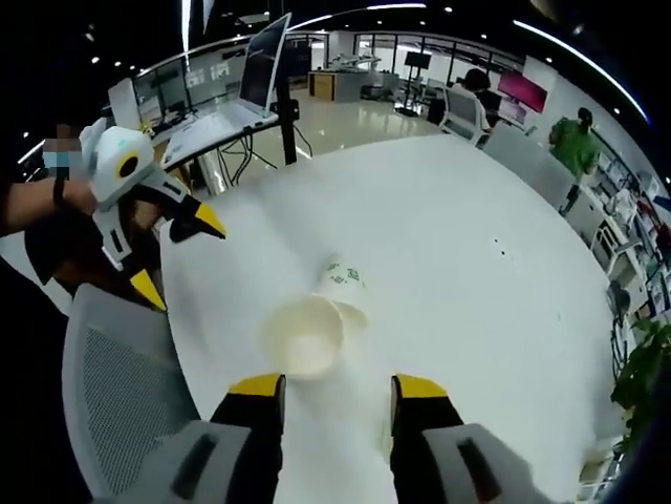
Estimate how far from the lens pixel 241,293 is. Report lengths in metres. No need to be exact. around 0.31 metres
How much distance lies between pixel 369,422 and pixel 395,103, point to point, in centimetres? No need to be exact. around 541 centimetres
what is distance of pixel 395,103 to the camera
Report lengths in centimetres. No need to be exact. around 377 centimetres
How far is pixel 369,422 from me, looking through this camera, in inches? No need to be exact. around 8 inches
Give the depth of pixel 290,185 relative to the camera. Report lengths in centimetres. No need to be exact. around 47 centimetres
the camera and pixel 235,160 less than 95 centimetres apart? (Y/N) N
